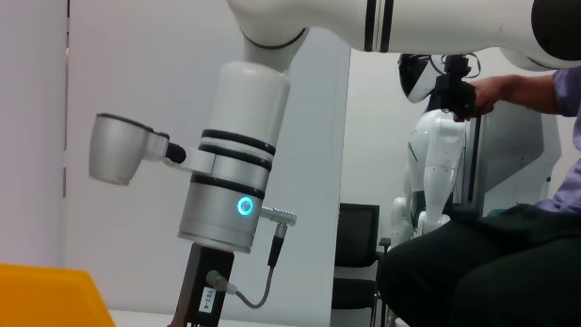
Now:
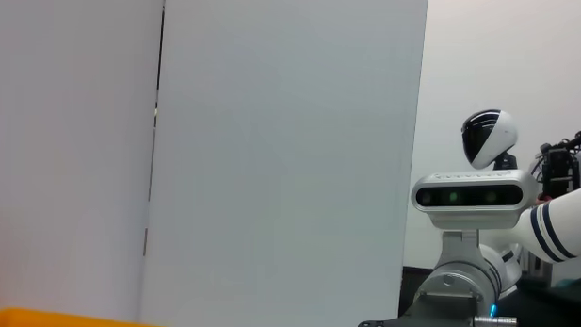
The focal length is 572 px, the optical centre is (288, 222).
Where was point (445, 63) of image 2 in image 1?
out of view
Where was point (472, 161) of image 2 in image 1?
[408, 95]
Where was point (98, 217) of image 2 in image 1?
[5, 154]
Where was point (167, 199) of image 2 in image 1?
[85, 134]
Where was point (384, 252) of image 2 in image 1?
[321, 185]
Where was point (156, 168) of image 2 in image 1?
[71, 99]
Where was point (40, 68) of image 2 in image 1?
out of view
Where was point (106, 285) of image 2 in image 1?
[22, 229]
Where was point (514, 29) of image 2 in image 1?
out of view
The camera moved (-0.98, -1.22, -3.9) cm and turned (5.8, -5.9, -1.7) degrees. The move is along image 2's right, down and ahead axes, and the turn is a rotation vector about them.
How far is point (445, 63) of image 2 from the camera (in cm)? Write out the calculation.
In image 1: out of view, so can't triangulate
Estimated depth ≈ 274.8 cm
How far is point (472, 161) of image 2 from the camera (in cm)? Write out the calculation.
In image 1: (408, 95)
Lens distortion: small
Without the rotation = (408, 95) rotated by (-5.8, 5.9, 1.7) degrees = (471, 157)
Shift in y = 157 - 161 = -4 px, too small to triangulate
Estimated depth ≈ 210.4 cm
